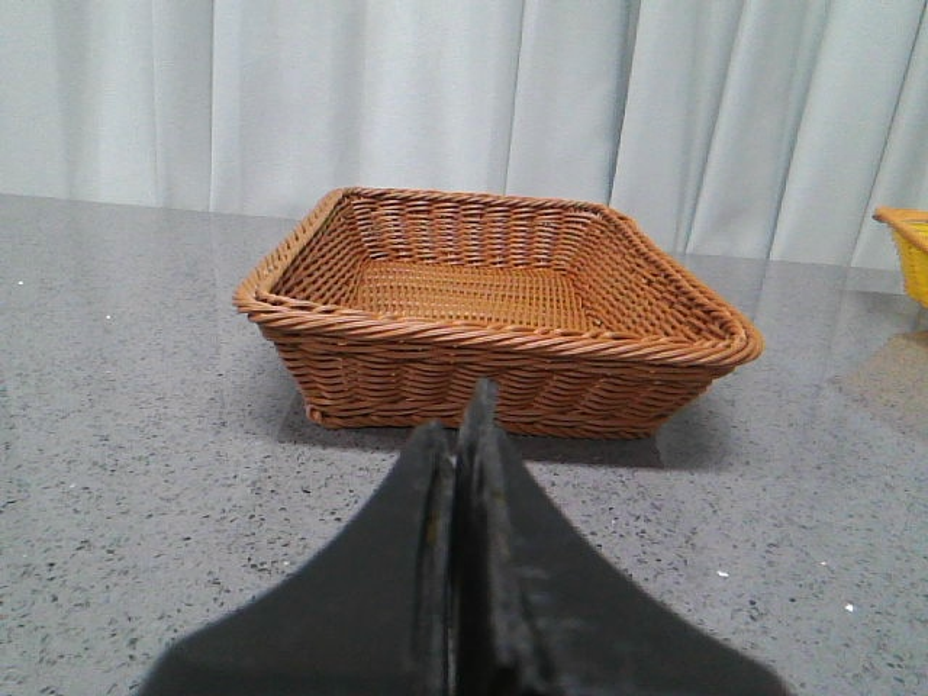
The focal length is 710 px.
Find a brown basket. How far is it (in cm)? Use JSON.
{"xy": [400, 296], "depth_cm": 51.9}
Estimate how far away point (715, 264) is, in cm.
76.5
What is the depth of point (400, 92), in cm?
74.1
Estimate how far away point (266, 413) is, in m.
0.355
